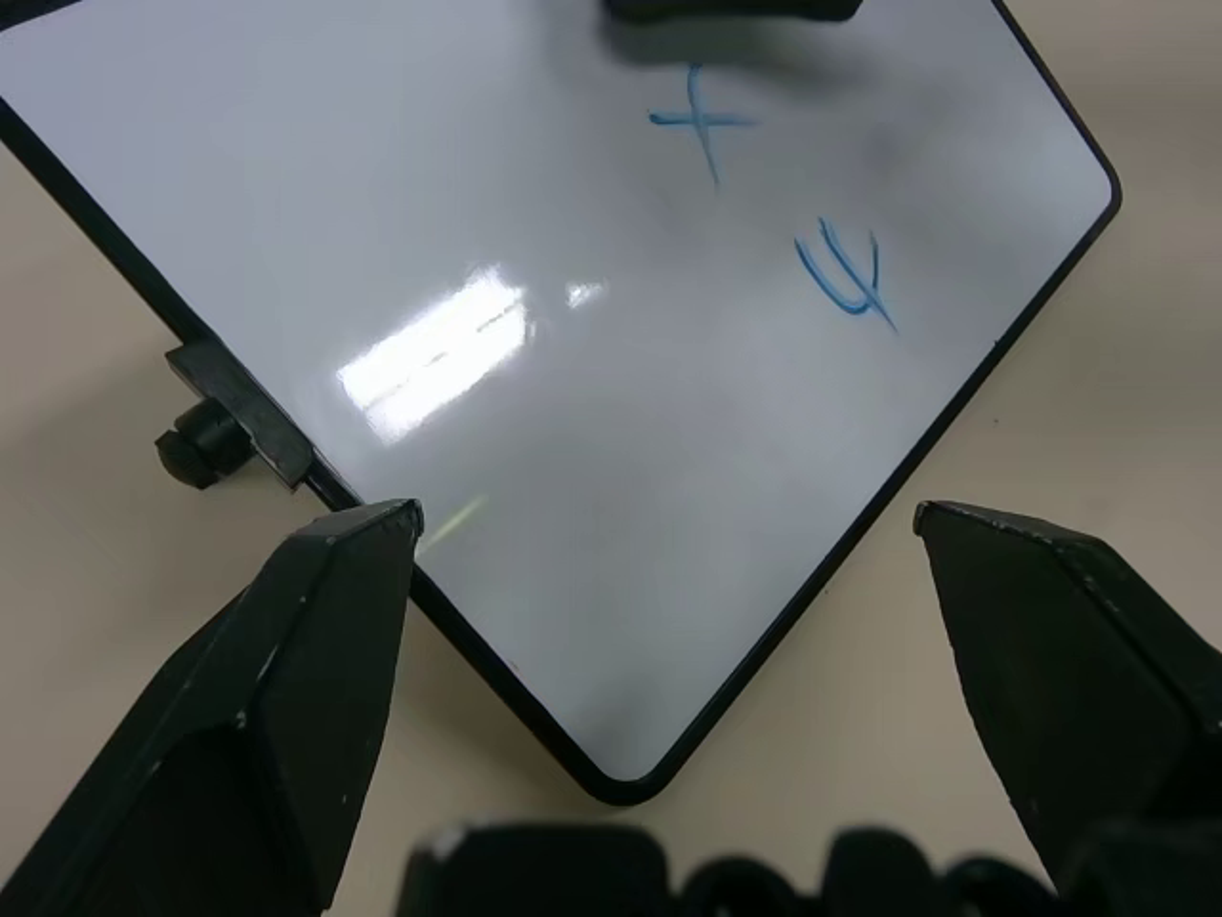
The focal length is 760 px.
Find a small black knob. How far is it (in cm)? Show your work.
Pixel: (205, 447)
Endpoints: (172, 474), (234, 420)
Span in pixels = sqrt((234 - 172)^2 + (474 - 420)^2) = 82 px
Real span: about 1.4 cm
Distance = focal length * real span / span in pixels = 760 * 1.4 / 82 = 13.0 cm
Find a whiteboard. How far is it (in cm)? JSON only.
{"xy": [634, 300], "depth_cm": 17.7}
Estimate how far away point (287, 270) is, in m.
0.147
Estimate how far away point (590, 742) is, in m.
0.154
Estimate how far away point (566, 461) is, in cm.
16.3
